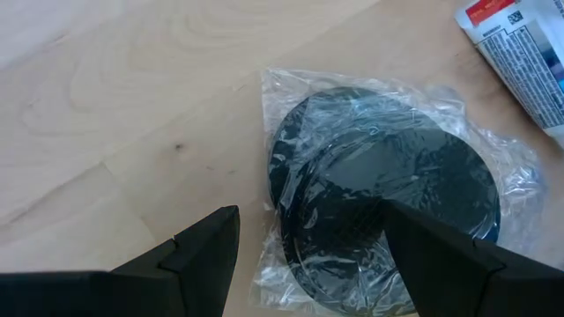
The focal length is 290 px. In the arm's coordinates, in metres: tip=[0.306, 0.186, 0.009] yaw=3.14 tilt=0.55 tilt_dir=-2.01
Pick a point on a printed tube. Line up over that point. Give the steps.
Printed tube: pixel (521, 53)
Where the gripper would land: (306, 210)
Offset right in the picture ~ 0.112 m
Offset up in the picture ~ 0.077 m
Picture right, in the arm's axes = (cos(yaw), sin(yaw)) = (cos(3.14), sin(3.14)) = (-1.000, 0.002)
Picture up, in the arm's axes = (-sin(yaw), cos(yaw)) = (-0.002, -1.000)
Move = offset right * picture right + offset up * picture up = 0.112 * (-1.000, 0.002) + 0.077 * (-0.002, -1.000) = (-0.112, -0.077) m
Goal = tip + move = (0.306, 0.186) + (-0.112, -0.077) = (0.194, 0.109) m
Length of the move = sqrt((-0.112)**2 + (-0.077)**2) = 0.136 m
Already lined up (within 0.02 m)? 0.136 >= 0.02, so no
